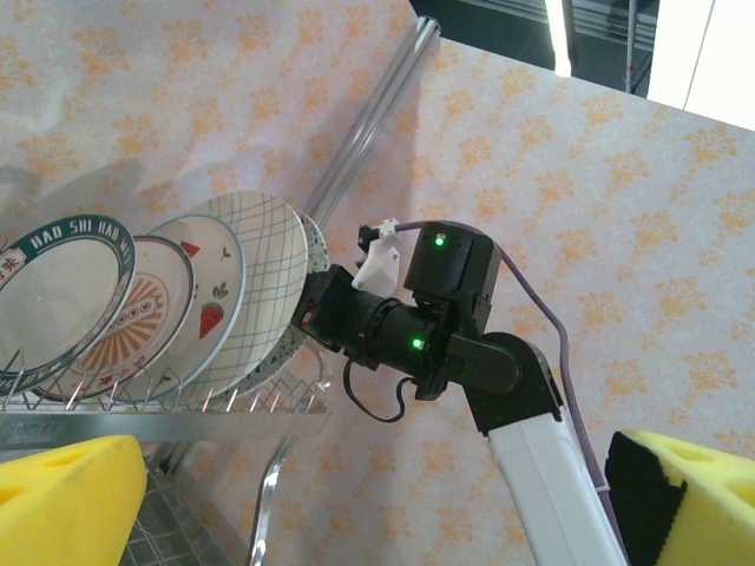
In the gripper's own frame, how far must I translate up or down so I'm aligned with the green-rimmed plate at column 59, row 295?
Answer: 112 mm down
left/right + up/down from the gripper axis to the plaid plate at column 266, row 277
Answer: 115 mm left and 129 mm down
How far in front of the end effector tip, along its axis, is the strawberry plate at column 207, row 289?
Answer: 342 mm
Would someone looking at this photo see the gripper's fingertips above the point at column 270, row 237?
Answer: no
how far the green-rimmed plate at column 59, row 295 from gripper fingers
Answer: 414 mm
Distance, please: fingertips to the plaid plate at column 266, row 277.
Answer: 399 mm
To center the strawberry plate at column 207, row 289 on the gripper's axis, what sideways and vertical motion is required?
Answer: 171 mm left and 134 mm down
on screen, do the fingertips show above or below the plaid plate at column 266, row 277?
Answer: below
